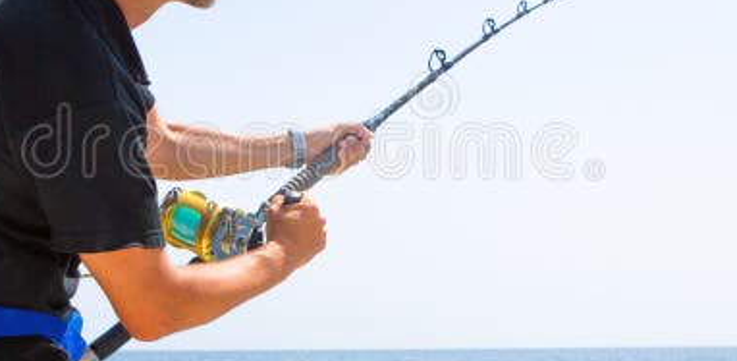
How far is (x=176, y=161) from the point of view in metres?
2.51

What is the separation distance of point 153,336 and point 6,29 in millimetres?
484

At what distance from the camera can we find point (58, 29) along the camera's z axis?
153 centimetres

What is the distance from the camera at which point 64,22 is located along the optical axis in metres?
1.55

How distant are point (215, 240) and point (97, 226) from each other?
2.76ft

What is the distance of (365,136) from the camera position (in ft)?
9.88

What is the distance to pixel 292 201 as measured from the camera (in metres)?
2.00

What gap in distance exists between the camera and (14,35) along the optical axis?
1541 millimetres

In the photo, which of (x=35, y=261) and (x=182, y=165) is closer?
(x=35, y=261)

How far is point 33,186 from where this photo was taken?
5.11 feet

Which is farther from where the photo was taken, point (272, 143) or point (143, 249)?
point (272, 143)

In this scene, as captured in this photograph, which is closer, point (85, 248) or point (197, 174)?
point (85, 248)

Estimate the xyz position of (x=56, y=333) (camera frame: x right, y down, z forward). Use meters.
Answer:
(-0.46, 0.22, 1.69)

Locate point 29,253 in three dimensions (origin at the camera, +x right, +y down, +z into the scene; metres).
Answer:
(-0.48, 0.10, 1.63)

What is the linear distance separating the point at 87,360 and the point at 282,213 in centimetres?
49

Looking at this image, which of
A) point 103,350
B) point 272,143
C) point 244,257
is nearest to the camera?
point 244,257

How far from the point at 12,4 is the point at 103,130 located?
0.25 meters

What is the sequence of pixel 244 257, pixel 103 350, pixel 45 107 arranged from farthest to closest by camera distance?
1. pixel 103 350
2. pixel 244 257
3. pixel 45 107

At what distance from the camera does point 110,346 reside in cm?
228

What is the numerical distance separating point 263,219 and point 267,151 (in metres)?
0.52

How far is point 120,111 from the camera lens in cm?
153

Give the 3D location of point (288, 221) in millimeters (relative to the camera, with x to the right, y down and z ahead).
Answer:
(-136, 68, 1934)

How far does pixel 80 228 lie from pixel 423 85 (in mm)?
2159
